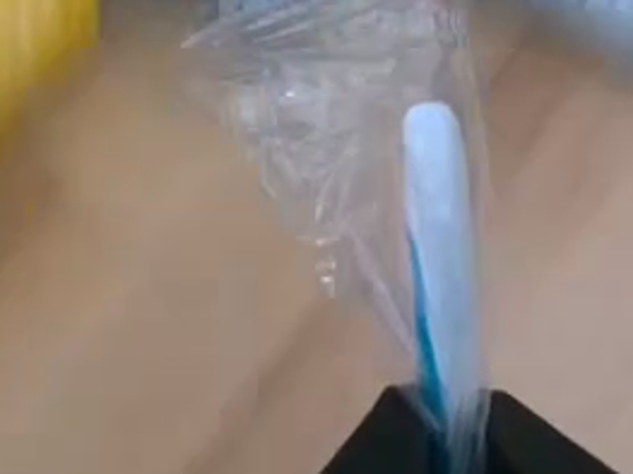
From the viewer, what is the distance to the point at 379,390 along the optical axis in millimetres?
197

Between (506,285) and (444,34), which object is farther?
(444,34)

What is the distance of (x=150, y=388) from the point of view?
0.196 m

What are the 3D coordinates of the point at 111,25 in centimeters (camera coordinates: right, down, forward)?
(-5.6, -5.8, 22.5)

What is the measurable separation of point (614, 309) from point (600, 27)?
0.265 feet

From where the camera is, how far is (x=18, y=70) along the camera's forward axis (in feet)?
0.665

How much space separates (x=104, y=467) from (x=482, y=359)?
0.098m

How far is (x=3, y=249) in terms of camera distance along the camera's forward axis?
20.6cm

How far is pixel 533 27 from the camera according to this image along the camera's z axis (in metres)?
0.228

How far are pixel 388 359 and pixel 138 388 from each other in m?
0.063

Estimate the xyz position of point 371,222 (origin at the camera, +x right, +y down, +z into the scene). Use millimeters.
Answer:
(15, -4, 210)

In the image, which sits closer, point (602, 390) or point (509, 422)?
point (509, 422)

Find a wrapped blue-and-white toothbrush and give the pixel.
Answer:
(427, 253)

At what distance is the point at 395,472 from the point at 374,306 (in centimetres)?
12.7

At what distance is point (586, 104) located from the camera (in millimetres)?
221

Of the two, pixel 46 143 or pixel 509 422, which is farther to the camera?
pixel 46 143

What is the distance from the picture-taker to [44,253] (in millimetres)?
206

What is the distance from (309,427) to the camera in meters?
0.194
